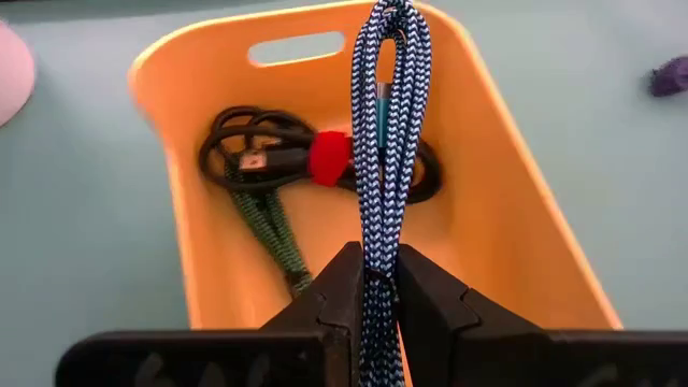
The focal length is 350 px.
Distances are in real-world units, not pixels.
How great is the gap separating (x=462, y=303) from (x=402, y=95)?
0.224 feet

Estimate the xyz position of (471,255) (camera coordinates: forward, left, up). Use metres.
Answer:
(0.184, -0.066, -0.031)

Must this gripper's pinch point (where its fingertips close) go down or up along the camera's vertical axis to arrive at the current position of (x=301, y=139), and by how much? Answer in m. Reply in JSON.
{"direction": "up", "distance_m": 0.050}

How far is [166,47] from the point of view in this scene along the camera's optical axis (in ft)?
0.47

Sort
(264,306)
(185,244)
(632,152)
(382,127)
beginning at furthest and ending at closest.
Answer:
1. (632,152)
2. (264,306)
3. (185,244)
4. (382,127)

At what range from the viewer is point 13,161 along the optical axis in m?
0.20

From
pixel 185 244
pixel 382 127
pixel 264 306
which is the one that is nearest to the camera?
pixel 382 127

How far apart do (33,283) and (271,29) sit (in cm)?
17.8

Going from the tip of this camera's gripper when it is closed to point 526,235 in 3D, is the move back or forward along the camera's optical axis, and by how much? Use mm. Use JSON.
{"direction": "forward", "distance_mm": 34}

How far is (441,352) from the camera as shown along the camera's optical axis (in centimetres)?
6.7

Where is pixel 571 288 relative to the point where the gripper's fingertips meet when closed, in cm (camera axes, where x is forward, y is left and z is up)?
(1.7, -7.2, -1.5)

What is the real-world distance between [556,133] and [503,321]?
227 mm

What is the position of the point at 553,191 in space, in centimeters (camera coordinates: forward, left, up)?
(22.5, -13.4, 0.3)

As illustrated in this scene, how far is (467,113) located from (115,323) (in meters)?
0.20

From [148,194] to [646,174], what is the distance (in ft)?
1.06

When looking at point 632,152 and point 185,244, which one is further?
point 632,152

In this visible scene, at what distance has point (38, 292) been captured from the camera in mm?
177

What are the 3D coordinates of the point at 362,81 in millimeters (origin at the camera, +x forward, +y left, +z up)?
(114, -5, 38)

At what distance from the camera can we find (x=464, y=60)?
15.8 centimetres

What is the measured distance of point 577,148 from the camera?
0.24m

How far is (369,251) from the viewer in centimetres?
10.1

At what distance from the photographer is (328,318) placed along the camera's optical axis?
61 millimetres

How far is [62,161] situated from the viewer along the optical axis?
0.21 metres

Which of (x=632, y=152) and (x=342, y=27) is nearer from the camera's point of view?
(x=342, y=27)

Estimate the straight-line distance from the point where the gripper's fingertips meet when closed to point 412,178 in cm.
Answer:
10.0

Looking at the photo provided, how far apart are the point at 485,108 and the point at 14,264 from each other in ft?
0.82

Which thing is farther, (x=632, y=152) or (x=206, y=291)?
(x=632, y=152)
